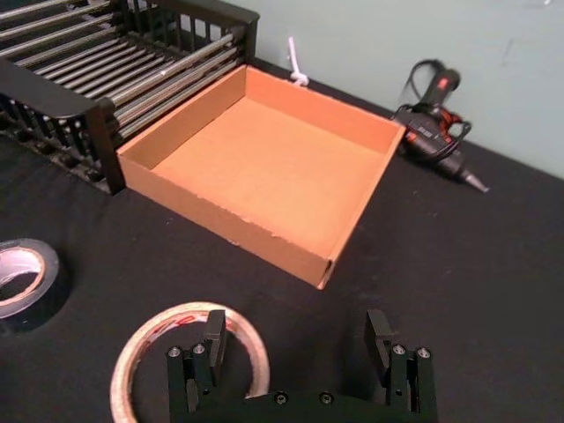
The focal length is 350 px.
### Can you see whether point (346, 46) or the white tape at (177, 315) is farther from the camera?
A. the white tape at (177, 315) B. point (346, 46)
B. point (346, 46)

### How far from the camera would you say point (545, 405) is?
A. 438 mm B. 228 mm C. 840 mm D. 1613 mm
B. 228 mm

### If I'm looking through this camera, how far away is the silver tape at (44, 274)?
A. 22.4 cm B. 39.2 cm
A. 22.4 cm

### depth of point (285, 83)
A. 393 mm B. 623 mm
A. 393 mm

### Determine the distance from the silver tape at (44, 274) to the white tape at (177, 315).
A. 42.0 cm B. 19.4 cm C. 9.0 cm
C. 9.0 cm

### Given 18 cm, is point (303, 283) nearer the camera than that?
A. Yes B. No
B. No

